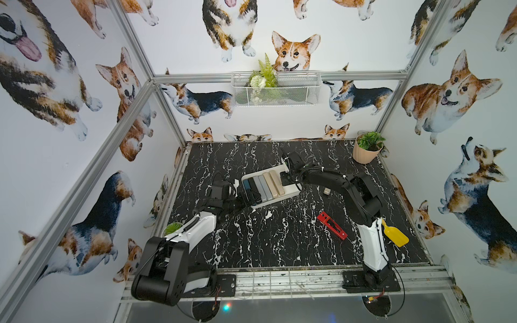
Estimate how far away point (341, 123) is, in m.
1.197
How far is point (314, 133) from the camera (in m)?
1.261
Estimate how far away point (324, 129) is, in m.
1.225
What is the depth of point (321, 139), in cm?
127.6
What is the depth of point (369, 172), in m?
1.091
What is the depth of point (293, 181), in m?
0.805
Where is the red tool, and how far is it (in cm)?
(323, 217), 90.7 cm
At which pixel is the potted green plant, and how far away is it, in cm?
(367, 146), 103.2 cm
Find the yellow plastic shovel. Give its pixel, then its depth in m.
(394, 234), 0.872 m
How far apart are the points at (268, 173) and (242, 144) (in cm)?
29.4
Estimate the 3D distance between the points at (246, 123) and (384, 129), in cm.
81.4
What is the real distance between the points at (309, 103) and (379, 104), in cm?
44.6
